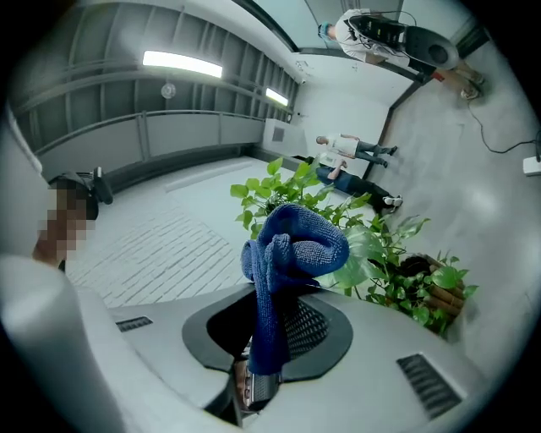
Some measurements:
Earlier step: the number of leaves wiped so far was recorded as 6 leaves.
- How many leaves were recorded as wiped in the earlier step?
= The earlier step recorded 6 leaves wiped.
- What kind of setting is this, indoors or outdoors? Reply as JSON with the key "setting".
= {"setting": "indoors"}
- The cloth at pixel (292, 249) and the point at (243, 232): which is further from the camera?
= point at (243, 232)
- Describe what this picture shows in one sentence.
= A wide-angle, sideways view shows a gripper holding a blue cloth in front of a leafy green plant, with several people in the room behind.
